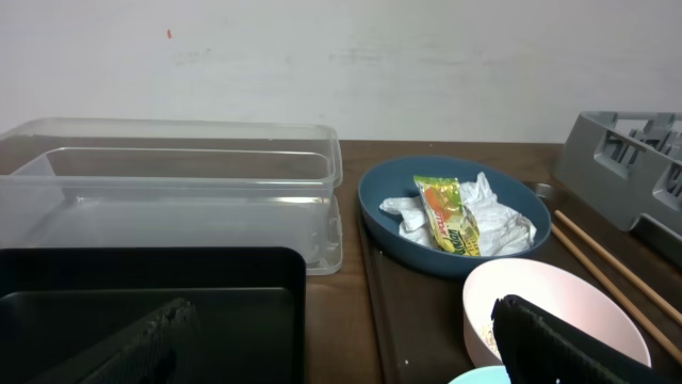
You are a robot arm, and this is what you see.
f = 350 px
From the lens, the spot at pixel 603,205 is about 17.7 in away.
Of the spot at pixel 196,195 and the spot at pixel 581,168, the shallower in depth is the spot at pixel 196,195.
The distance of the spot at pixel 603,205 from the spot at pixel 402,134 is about 12.5 in.
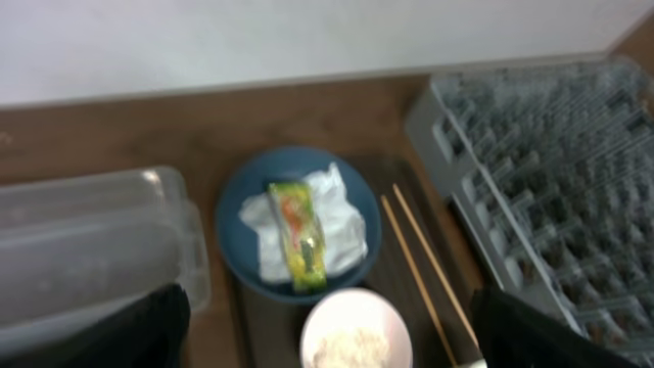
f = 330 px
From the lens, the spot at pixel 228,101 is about 21.0 in away.
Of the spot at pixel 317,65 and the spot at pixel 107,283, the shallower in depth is the spot at pixel 107,283.
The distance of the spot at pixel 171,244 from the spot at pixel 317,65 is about 14.2 in.
